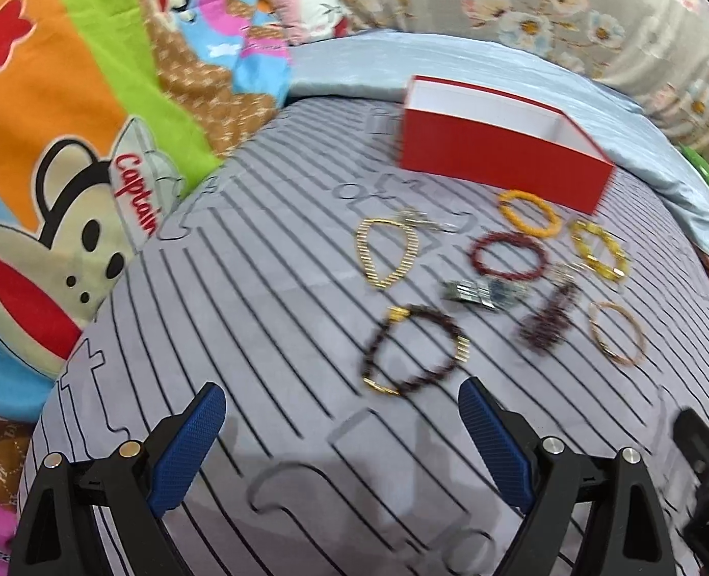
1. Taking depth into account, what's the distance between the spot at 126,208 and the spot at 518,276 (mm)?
Approximately 323 mm
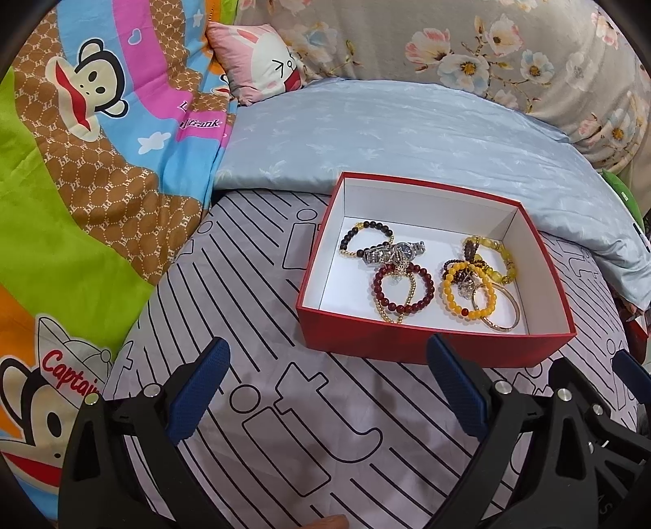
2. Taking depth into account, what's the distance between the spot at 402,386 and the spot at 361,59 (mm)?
Approximately 1082 mm
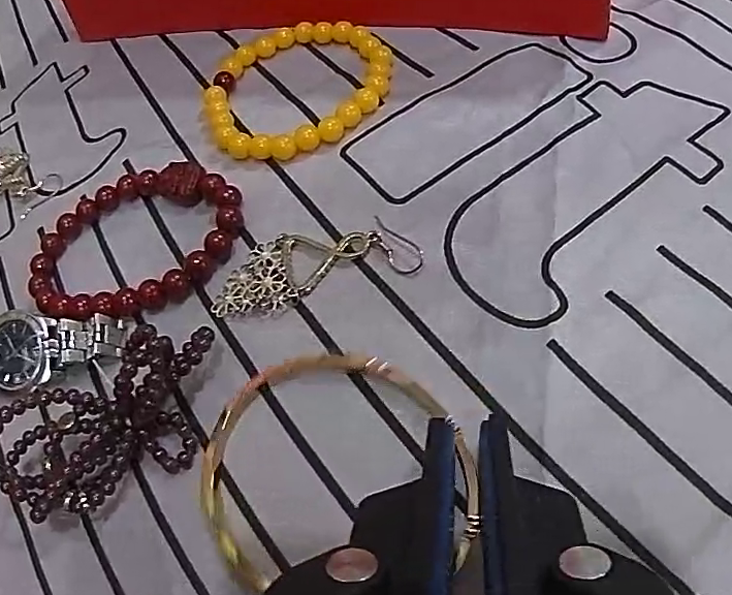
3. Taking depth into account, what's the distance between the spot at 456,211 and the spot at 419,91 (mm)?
Approximately 50 mm
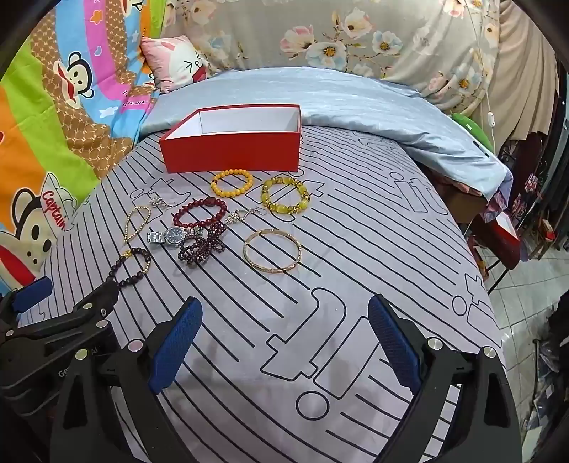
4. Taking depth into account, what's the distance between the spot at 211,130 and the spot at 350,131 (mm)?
Approximately 331 mm
